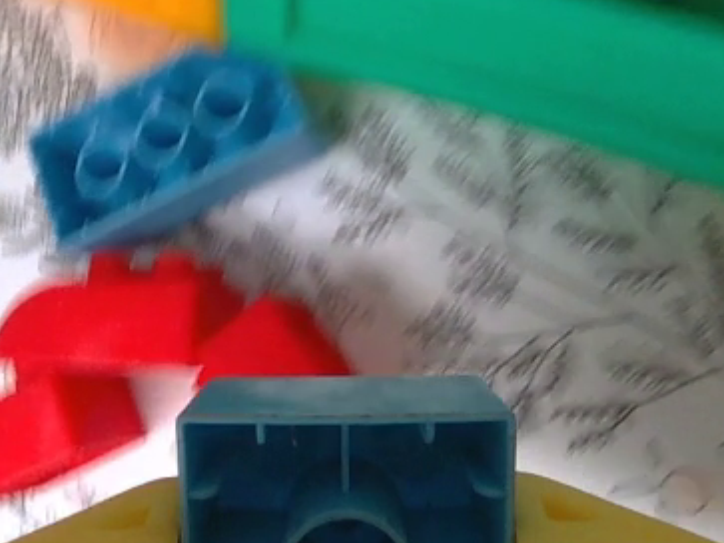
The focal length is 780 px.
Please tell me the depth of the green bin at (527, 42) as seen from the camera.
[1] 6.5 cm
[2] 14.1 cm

[2]

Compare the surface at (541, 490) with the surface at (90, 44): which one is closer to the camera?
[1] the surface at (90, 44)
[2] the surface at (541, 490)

[2]

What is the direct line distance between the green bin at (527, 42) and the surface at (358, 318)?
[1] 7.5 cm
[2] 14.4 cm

[1]

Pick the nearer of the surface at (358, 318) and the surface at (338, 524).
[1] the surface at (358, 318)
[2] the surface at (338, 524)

[2]

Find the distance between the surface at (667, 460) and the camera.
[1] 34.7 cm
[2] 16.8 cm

[2]

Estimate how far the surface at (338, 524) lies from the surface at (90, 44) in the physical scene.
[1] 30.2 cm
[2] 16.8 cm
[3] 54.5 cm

[2]

